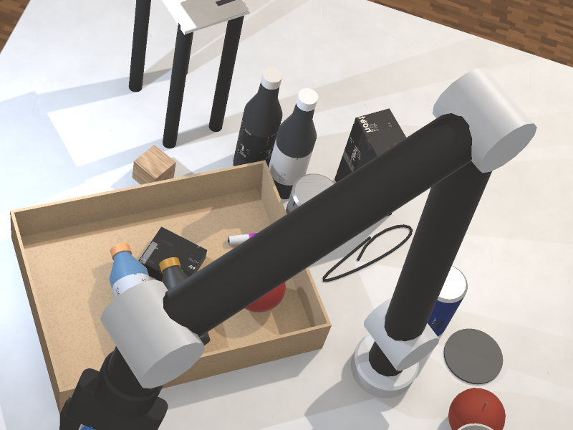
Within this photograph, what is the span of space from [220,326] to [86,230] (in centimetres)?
25.8

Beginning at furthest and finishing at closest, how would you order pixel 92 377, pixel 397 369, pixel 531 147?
pixel 531 147 > pixel 397 369 > pixel 92 377

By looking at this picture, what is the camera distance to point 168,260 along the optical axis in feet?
5.992

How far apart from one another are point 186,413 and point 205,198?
36.6 centimetres

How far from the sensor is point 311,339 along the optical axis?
181.5 cm

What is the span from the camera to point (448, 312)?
182.8cm

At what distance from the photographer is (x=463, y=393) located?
178.8 cm

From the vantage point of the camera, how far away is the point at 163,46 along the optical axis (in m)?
2.124

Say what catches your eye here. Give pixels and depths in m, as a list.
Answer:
- box [170,249]: 1.874 m
- battery [239,239]: 1.920 m

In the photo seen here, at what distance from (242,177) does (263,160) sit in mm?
43

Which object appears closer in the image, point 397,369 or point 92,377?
point 92,377

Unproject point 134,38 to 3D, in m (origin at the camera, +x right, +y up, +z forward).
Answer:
(-0.241, 0.279, 1.955)

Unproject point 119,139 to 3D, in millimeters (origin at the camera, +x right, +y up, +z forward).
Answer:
(-270, 123, 2006)

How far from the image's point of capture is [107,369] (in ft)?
4.230

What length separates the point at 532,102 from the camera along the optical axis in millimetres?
2192

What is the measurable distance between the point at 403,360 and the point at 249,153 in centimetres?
43.7

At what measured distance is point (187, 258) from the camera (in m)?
1.870

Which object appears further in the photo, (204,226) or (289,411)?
(204,226)
